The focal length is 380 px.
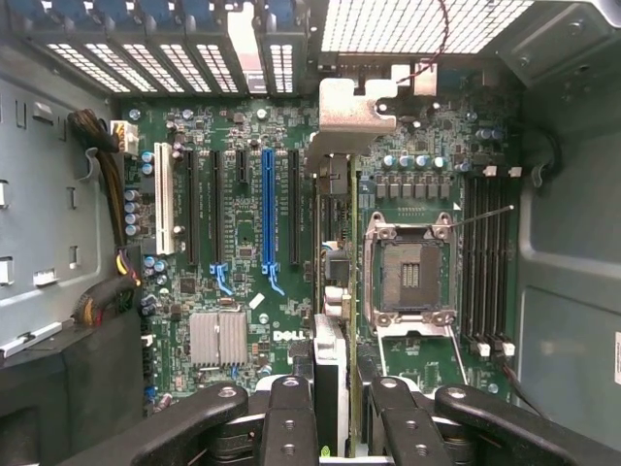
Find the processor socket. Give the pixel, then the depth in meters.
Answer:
(408, 272), 0.313 meters

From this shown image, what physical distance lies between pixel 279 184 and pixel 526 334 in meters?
0.23

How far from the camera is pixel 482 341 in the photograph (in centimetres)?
31.3

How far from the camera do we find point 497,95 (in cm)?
30.9

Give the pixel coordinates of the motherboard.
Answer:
(253,312)

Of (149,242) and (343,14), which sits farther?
(149,242)

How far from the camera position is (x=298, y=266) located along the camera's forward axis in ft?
1.02

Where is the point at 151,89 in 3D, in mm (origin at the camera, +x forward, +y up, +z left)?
(282, 110, 117)

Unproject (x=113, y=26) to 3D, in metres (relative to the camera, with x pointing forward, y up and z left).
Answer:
(0.192, 0.107, 0.100)

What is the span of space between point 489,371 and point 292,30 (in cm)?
30.2

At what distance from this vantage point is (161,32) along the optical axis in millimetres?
194

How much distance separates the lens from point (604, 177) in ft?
0.76

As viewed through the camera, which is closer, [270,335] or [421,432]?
[421,432]

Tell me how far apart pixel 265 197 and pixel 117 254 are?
0.386 feet

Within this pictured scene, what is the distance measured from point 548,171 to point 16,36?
1.139 feet

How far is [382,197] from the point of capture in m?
0.31

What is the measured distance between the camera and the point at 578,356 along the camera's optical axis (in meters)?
0.25

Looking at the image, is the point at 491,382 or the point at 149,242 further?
the point at 491,382

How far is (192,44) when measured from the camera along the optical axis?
0.21 m

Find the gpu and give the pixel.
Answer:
(332, 349)
